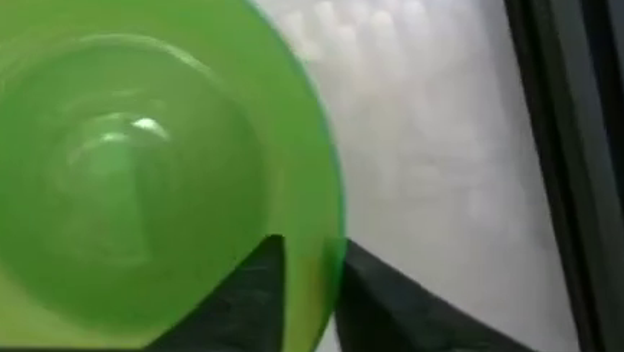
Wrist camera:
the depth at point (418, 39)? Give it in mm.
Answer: 140mm
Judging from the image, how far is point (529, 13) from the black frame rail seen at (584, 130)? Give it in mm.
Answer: 35mm
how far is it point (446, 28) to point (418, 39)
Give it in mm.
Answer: 8mm
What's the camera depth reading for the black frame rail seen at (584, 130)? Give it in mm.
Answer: 136mm
